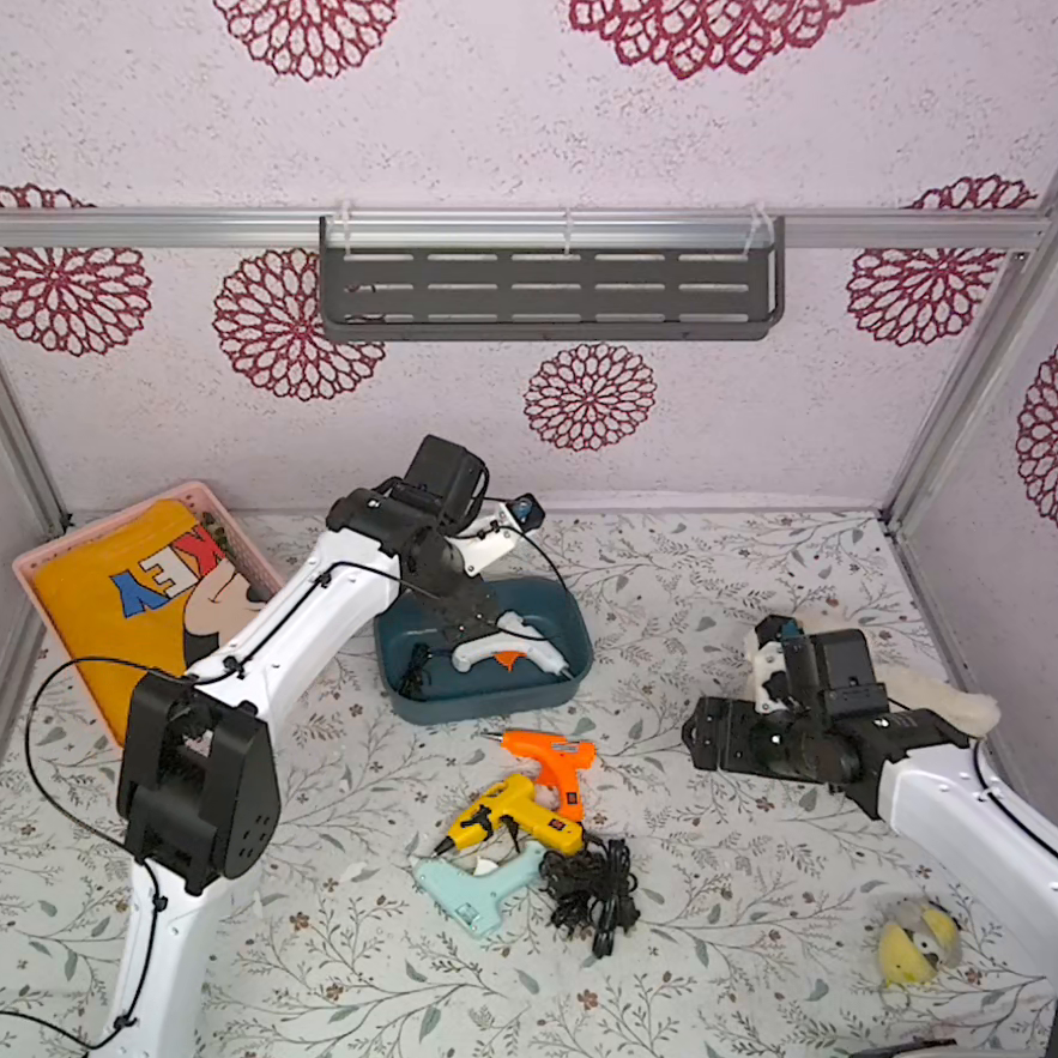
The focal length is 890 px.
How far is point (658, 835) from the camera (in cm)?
94.4
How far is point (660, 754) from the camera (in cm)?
100.8
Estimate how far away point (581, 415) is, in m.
1.176
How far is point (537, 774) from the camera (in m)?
0.977
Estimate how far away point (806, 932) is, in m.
0.878
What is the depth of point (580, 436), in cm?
120.8
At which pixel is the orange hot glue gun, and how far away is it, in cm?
(560, 760), 97.9 cm
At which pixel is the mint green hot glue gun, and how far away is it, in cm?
(473, 899), 87.8 cm
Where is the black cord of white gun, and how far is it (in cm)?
(412, 688), 102.6 cm
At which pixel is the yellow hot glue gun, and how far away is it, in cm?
(512, 802), 94.0 cm
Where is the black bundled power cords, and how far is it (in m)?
(592, 890), 0.874 m
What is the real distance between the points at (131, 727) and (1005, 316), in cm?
104.3
